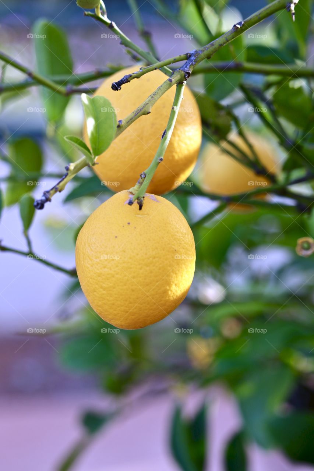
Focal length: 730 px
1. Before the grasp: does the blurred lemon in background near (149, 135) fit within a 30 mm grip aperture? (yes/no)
no
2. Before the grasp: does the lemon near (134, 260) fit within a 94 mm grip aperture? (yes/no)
yes
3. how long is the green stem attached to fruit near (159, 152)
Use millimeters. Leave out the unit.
64
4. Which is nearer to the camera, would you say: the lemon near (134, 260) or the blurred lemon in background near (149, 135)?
lemon
